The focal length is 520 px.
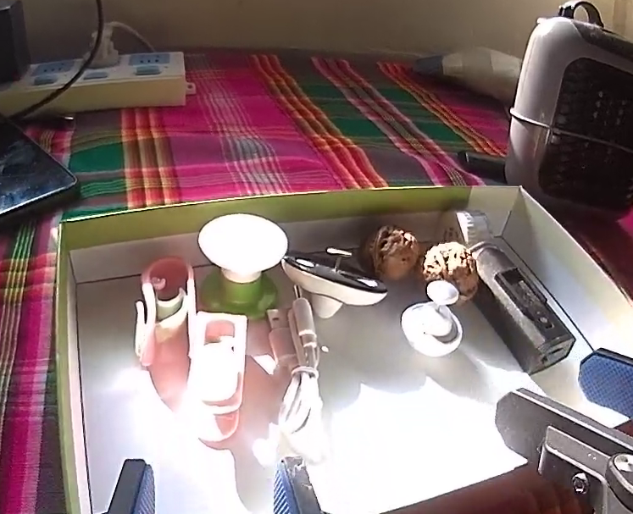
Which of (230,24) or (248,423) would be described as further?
(230,24)

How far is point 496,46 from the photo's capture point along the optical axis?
61.2 cm

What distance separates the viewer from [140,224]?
8.52 inches

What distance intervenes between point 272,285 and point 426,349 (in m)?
0.070

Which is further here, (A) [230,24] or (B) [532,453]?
(A) [230,24]

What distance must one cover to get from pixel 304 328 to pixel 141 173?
163 mm

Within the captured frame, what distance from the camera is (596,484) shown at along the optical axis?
10.2cm

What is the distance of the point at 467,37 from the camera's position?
597 mm

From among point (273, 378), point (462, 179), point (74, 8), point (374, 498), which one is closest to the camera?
point (374, 498)

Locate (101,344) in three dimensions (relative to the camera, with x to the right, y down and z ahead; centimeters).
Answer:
(-8.5, 3.4, 19.2)

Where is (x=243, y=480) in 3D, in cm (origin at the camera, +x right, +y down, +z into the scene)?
(-2.2, 7.3, 15.9)

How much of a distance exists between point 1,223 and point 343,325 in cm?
18.5

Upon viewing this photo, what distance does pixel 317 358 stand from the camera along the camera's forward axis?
20.4cm

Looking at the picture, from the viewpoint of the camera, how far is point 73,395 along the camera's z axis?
154mm

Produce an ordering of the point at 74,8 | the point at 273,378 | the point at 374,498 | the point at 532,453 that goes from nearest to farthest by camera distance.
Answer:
1. the point at 532,453
2. the point at 374,498
3. the point at 273,378
4. the point at 74,8

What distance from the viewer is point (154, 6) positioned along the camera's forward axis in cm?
48.2

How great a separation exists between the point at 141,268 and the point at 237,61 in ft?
1.128

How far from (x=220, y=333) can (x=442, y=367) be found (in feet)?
0.310

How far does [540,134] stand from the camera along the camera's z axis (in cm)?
31.3

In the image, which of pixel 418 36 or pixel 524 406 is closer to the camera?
pixel 524 406

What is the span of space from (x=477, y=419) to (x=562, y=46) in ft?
0.759

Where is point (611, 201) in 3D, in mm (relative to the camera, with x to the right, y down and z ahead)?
(214, -47, 334)

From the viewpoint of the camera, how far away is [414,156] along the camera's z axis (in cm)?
37.6
